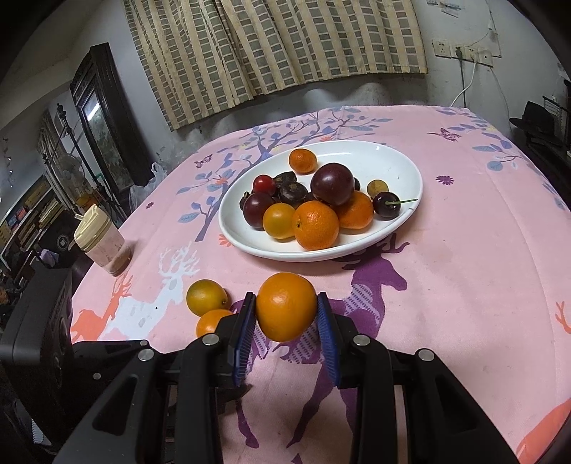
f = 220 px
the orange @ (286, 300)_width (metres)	0.032
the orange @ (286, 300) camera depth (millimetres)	106
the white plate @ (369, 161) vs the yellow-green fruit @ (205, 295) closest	yellow-green fruit
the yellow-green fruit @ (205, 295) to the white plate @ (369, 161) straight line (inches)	11.2
